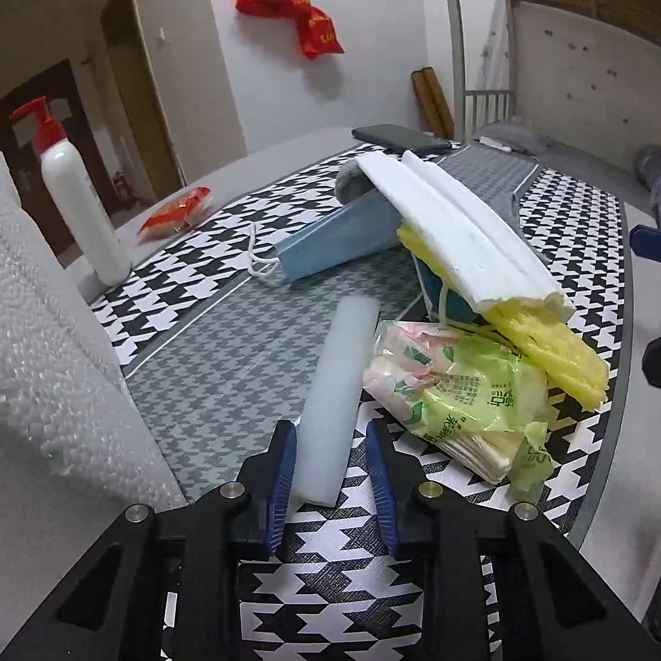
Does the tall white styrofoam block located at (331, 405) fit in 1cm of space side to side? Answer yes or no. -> no
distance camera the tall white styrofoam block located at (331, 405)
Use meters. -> It's roughly 0.131m from the lens.
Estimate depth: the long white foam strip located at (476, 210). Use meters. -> 0.136m.
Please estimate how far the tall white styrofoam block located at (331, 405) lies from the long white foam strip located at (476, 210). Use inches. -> My estimate is 4.6in.
